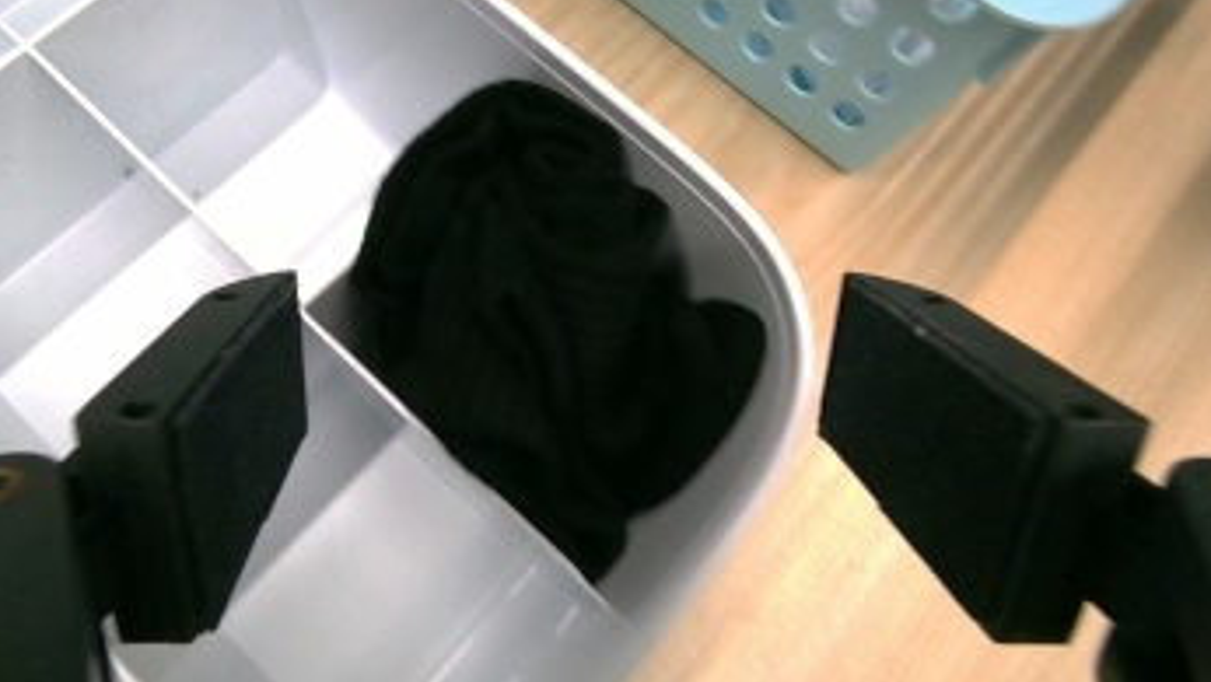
I'm about to grab the bundled black sock at pixel <572, 375>. How wide is it? Tell me briefly.
Edge to edge, the bundled black sock at pixel <572, 375> spans 8 cm.
